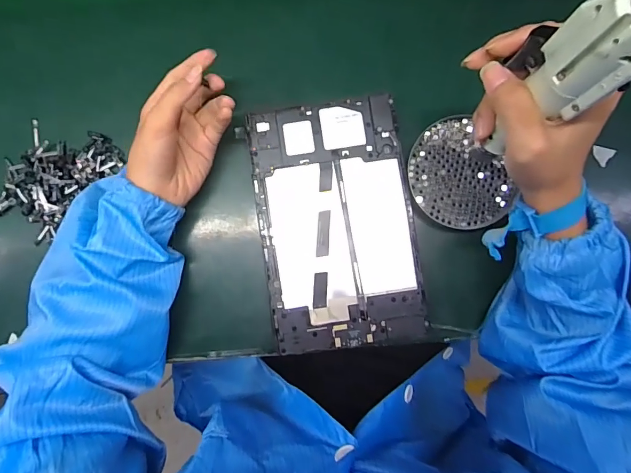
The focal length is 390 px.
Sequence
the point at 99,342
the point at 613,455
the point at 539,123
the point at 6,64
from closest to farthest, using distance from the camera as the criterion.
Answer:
the point at 539,123 → the point at 613,455 → the point at 99,342 → the point at 6,64

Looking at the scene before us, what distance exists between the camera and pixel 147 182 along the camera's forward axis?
1.148 feet

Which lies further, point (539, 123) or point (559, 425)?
point (559, 425)

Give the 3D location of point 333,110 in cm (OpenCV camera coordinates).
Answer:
(1.9, -12.7, 39.5)

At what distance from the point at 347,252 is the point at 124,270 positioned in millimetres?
214

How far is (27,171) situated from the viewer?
1.360 ft

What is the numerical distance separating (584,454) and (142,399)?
1.11 metres

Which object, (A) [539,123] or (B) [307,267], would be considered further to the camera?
(B) [307,267]

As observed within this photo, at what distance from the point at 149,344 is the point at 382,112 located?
32.3 centimetres

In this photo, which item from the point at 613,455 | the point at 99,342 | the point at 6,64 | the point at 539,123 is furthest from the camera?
the point at 6,64

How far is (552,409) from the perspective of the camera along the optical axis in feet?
1.09

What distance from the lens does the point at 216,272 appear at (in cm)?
41.6

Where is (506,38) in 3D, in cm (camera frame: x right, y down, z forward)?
(12.0, -12.5, 24.7)

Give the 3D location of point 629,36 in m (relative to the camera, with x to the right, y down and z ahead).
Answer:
(0.137, -0.087, 0.171)

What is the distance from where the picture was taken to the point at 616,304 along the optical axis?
0.32m

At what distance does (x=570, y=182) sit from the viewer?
0.28 m

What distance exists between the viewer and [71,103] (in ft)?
1.39

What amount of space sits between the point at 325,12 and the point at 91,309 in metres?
0.40

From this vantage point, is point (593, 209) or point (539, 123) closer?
point (539, 123)

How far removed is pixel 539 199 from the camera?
295mm

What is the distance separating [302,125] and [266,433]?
30.2 cm

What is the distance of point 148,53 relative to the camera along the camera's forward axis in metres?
0.45

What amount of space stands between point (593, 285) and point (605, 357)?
5.9cm
